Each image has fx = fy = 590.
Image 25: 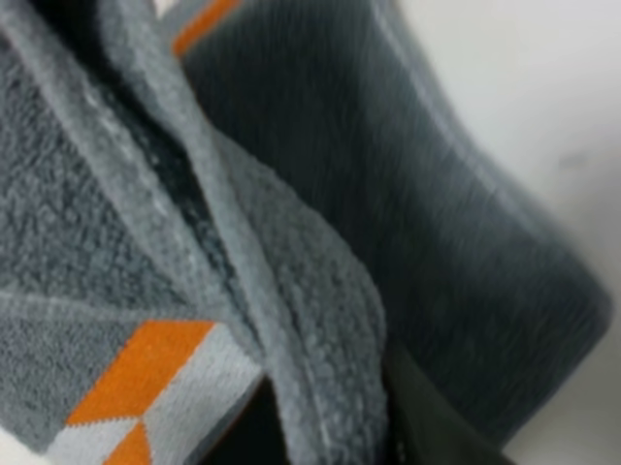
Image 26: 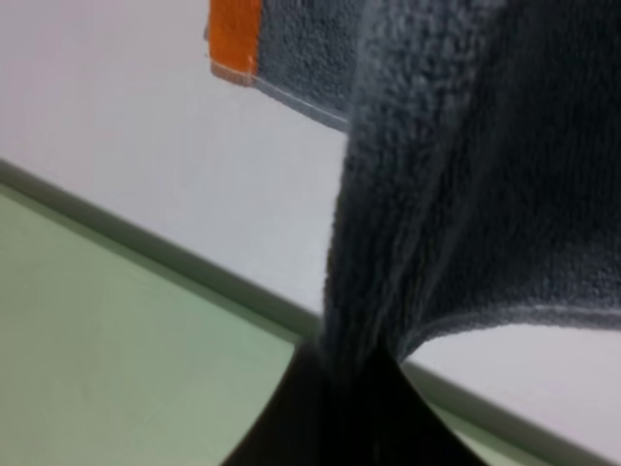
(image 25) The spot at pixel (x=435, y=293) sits 19.6 cm from the camera.
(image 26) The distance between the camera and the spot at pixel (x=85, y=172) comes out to 27.6 cm.
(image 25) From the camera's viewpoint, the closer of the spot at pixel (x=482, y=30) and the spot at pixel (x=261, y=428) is the spot at pixel (x=261, y=428).
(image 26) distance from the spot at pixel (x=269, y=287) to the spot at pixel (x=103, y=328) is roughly 10.8 cm
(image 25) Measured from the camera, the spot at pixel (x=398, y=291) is 19.8 cm away.
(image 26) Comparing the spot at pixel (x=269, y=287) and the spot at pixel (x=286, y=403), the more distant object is the spot at pixel (x=269, y=287).
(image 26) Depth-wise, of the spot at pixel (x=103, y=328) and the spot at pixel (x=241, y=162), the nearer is the spot at pixel (x=241, y=162).
